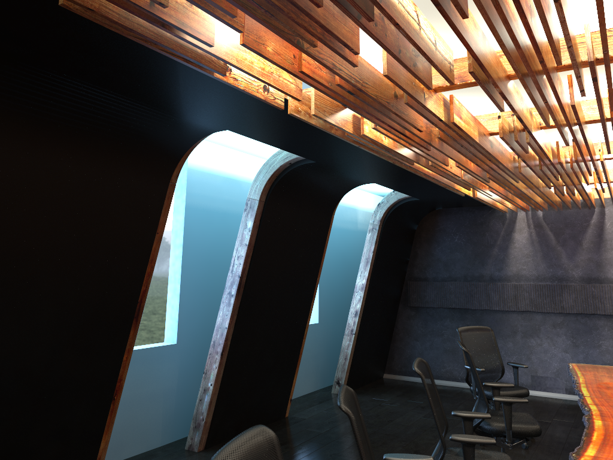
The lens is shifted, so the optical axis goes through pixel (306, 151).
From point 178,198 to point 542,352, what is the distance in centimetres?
629

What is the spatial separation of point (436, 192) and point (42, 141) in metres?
5.53

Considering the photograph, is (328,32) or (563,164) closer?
(328,32)

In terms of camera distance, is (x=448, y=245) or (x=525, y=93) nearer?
(x=525, y=93)

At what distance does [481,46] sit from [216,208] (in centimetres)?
495

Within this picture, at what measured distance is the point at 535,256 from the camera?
28.8ft

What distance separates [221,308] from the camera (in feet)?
19.0

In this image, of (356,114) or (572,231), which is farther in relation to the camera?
(572,231)

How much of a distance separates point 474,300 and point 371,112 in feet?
22.2

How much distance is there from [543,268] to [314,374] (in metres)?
4.16

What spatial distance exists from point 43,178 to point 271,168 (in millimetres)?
2579

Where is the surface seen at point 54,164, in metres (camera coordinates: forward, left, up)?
(3.74, 1.80, -0.09)

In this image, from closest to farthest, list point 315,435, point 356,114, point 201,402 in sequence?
point 356,114
point 201,402
point 315,435

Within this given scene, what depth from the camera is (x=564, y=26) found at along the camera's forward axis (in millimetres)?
2261

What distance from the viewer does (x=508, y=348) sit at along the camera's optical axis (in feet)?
28.6

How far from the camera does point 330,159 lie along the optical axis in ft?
18.0

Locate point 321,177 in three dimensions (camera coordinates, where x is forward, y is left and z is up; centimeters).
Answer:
(633, -18, -32)

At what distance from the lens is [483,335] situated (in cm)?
669

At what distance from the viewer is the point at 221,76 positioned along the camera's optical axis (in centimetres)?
295

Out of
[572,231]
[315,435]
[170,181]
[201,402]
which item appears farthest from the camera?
[572,231]

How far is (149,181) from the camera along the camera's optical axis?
4474 mm

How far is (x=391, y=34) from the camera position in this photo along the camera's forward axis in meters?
2.55

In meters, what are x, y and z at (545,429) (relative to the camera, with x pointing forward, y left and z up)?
(6.55, -2.99, -3.47)
